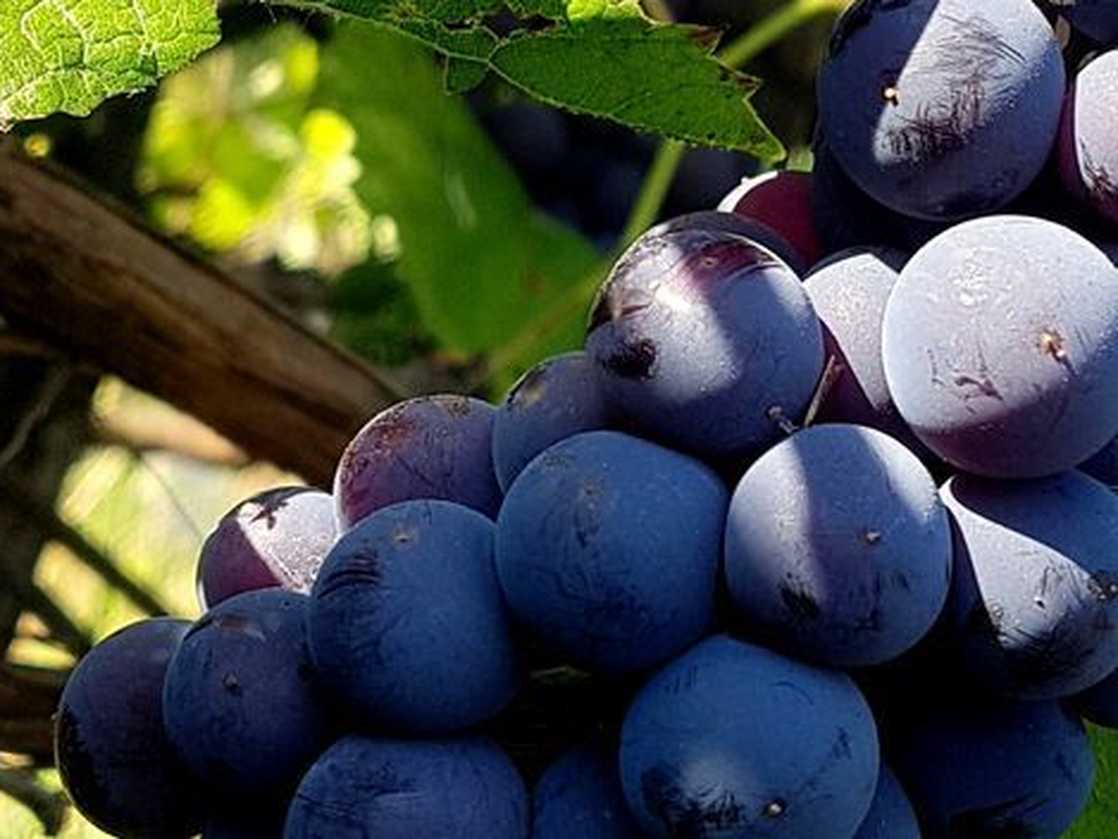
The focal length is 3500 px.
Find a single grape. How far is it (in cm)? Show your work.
Location: (747, 763)
Opposite edges: (625, 721), (868, 804)
Size in pixels = √((868 − 625)² + (804 − 721)²) = 257 px
Physical size ≈ 1.6 cm
Depth = focal length × physical size ÷ size in pixels = 3500 × 1.6 ÷ 257 = 21.8 cm
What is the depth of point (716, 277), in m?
0.227
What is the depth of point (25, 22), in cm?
26.2
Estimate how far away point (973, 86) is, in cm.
23.1
